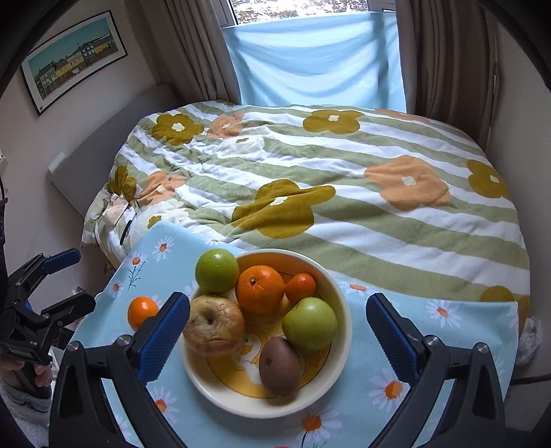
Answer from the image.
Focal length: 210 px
Say the depth of the cream bowl at pixel [339, 310]. Measure in centimetres. A rough figure will do. Use a full sentence.

The depth of the cream bowl at pixel [339, 310] is 20 centimeters.

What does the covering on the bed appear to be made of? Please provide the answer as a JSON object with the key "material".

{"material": "fabric"}

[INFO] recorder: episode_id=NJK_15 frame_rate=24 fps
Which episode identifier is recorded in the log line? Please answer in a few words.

Episode identifier NJK_15

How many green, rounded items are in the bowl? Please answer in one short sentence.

There are two green, rounded items in the bowl.

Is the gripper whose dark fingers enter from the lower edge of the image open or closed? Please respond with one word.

Open

In this image, is the brown kiwi at pixel [281, 367] over 30 centimeters away from the camera? (yes/no)

no

